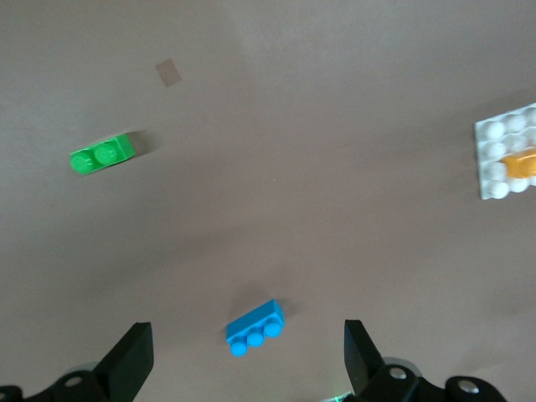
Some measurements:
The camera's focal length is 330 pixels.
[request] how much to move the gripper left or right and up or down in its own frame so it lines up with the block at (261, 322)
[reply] Left by 4 mm, then down by 155 mm.
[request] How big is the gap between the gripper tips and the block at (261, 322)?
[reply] 370 mm.
